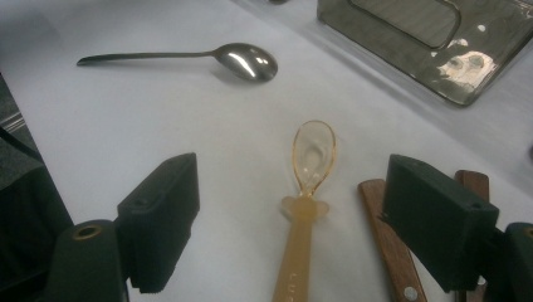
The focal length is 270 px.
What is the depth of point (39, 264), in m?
0.208
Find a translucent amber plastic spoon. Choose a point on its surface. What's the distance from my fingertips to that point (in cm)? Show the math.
Where the fingertips would meet: pixel (287, 172), depth ≈ 11.2 cm
Translucent amber plastic spoon: pixel (313, 146), depth ≈ 18.6 cm
Forward = object depth - fingertip depth = 18.6 - 11.2 = 7.4 cm
Right of the fingertips ≈ 2.4 cm
Down from the fingertips ≈ -1.2 cm
Straight-line distance = √(forward² + right² + down²) = √(7.4² + 2.4² + (-1.2)²) = 7.9 cm
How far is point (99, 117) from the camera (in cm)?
21.3
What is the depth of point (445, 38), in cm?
16.9
